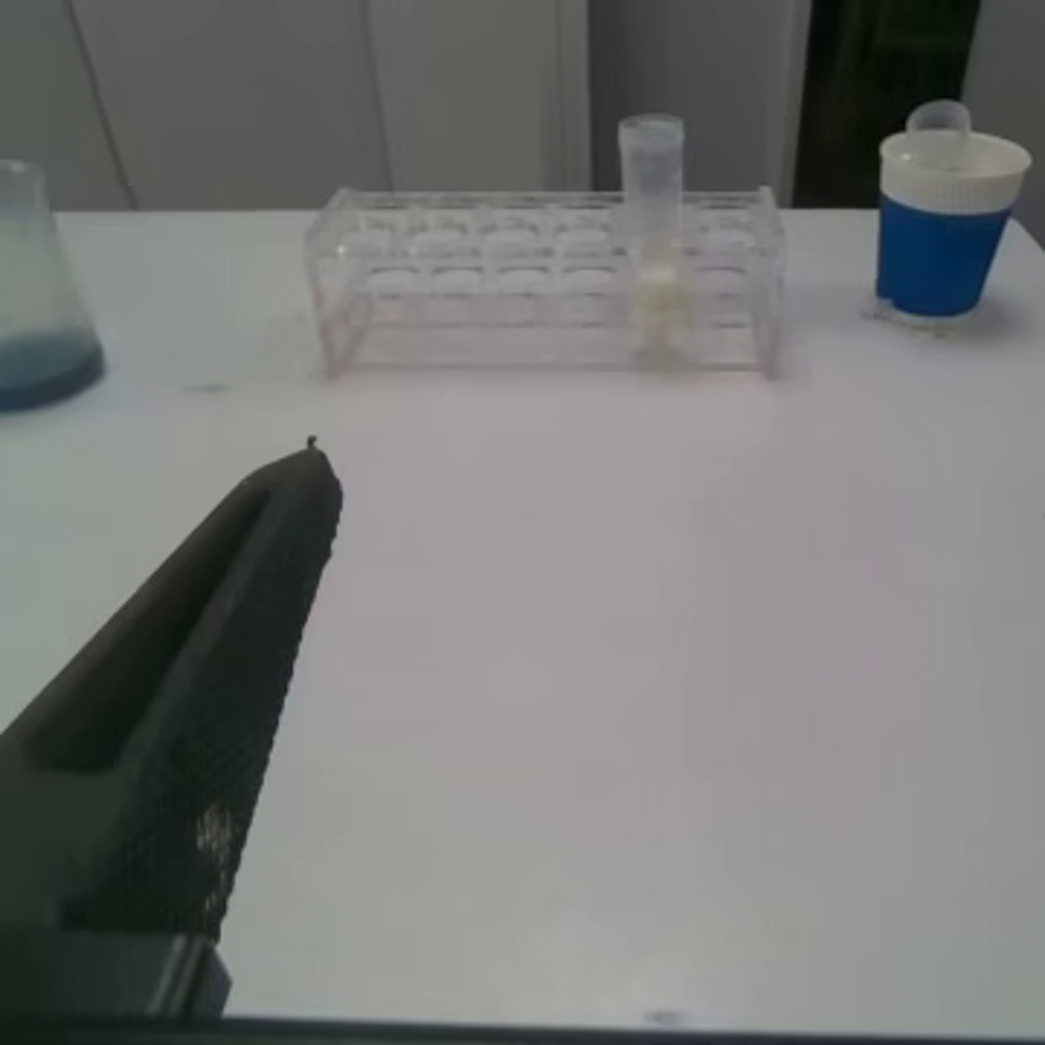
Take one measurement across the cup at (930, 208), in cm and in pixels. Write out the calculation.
Actual span ≈ 6.6 cm
Opposite edges: (882, 191), (1000, 234)
Apparent span = √((1000 − 882)² + (234 − 191)²) = 126 px
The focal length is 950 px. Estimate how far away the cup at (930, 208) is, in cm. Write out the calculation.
Depth = focal length × actual span ÷ apparent span = 950 × 6.6 ÷ 126 = 49.8 cm
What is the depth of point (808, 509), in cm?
40.6
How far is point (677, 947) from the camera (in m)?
0.258
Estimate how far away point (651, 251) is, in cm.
48.1
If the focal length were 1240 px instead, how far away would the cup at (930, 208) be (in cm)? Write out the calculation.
Depth = focal length × actual span ÷ apparent span = 1240 × 6.6 ÷ 126 = 65.0 cm
